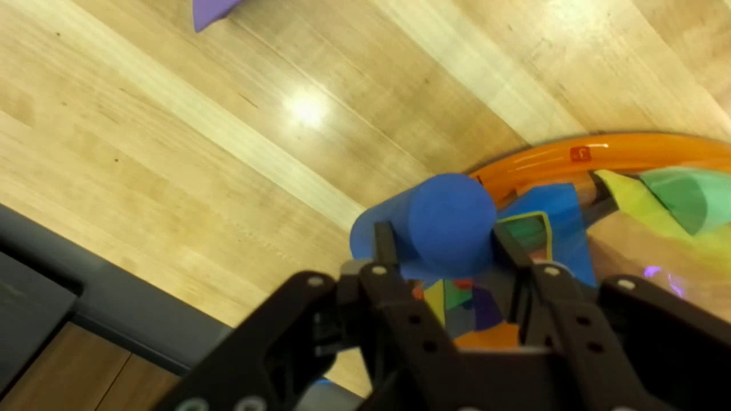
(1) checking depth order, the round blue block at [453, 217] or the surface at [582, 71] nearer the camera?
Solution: round blue block at [453, 217]
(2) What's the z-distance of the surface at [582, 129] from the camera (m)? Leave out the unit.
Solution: 0.24
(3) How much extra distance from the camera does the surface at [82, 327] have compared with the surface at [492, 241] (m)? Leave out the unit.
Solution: 2.01
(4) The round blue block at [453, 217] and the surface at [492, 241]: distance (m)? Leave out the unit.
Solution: 0.02
